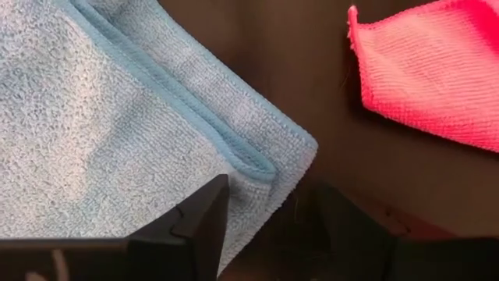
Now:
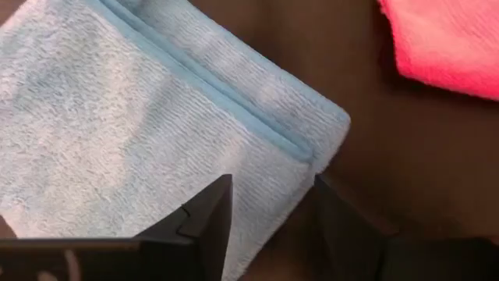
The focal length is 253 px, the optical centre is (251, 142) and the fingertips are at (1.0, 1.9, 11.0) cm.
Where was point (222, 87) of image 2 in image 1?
[196, 104]
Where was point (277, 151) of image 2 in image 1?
[245, 172]
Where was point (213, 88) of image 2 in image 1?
[185, 105]
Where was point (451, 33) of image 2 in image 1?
[407, 74]
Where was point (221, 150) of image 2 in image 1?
[191, 168]
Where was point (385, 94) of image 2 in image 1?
[350, 120]
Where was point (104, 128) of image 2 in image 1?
[67, 137]
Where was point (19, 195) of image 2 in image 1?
out of view
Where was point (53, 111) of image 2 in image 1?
[9, 114]
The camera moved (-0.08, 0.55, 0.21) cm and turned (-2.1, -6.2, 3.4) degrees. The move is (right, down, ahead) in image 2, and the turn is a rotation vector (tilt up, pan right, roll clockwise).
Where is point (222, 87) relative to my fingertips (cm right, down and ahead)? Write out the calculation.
Same point in image 1: (196, 104)
Lens distortion: small
With the camera's turn undone = (196, 104) rotated by (2.1, 6.2, -3.4) degrees = (221, 98)
Parallax in y = 98 - 87 = 11 px
Pixels from centre = 98 - 142 = -44 px
Depth = (focal length · move down - pixels from centre · move ahead) / parallax = (253 · 0.55 - (-44) · 0.21) / 11 = (139.15 - (-9.24)) / 11 = 148.39 / 11 = 13.5 cm
Right of the camera = (x - centre x) · depth / focal length = (222 - 251) · 13.5 / 253 = -1.5 cm
Down from the camera = (y - centre y) · depth / focal length = (87 - 142) · 13.5 / 253 = -2.9 cm
Offset = (right, down, depth) - fingertips = (-1.5, -2.9, 13.5) - (1.0, 1.9, 11.0) = (-2.5, -4.8, 2.5) cm
If I closed now, would that point be between the fingertips? no
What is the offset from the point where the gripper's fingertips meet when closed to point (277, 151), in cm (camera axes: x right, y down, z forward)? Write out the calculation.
Same point in image 1: (245, 172)
Lens distortion: small
With the camera's turn undone = (245, 172) rotated by (2.1, 6.2, -3.4) degrees = (274, 162)
Parallax in y = 162 - 151 = 11 px
Pixels from centre = 162 - 142 = 20 px
Depth = (focal length · move down - pixels from centre · move ahead) / parallax = (253 · 0.55 - 20 · 0.21) / 11 = (139.15 - 4.2) / 11 = 134.95 / 11 = 12.3 cm
Right of the camera = (x - centre x) · depth / focal length = (277 - 251) · 12.3 / 253 = 1.3 cm
Down from the camera = (y - centre y) · depth / focal length = (151 - 142) · 12.3 / 253 = 0.4 cm
Offset = (right, down, depth) - fingertips = (1.3, 0.4, 12.3) - (1.0, 1.9, 11.0) = (0.3, -1.5, 1.3) cm
If I closed now, would that point be between the fingertips? no
